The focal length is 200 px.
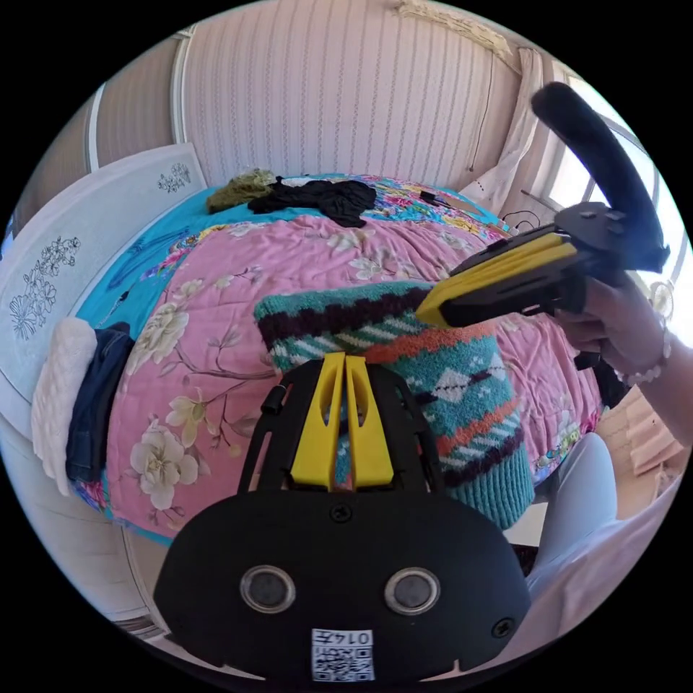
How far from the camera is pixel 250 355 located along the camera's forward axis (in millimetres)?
290

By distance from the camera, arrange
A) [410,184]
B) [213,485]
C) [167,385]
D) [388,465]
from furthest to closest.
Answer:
1. [410,184]
2. [167,385]
3. [213,485]
4. [388,465]

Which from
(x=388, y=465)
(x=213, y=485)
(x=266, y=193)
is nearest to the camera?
(x=388, y=465)

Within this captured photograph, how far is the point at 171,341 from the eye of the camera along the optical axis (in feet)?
0.964

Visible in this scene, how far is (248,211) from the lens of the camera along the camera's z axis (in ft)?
2.280

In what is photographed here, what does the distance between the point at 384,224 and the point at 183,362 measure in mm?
735

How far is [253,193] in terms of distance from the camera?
0.787 m

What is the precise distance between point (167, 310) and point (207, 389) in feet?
0.905

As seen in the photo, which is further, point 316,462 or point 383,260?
point 383,260

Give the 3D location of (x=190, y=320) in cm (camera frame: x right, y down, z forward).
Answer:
(-30.9, -6.7, 32.9)

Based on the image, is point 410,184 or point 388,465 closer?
point 388,465

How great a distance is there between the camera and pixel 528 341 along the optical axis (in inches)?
14.63

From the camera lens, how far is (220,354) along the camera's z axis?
0.946 ft

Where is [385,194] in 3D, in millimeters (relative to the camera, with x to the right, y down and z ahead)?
(220, -920, 945)

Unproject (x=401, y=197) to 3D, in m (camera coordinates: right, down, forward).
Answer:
(0.312, -0.907, 0.943)

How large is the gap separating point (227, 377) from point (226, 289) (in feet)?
0.749

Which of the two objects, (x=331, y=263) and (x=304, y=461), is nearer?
(x=304, y=461)

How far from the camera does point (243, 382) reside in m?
0.267

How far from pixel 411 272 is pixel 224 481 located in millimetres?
564

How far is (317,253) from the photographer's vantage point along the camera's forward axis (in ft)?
1.565

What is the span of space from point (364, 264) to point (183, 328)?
426 millimetres

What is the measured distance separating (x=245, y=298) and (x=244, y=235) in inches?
12.70

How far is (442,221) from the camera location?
79.6 centimetres
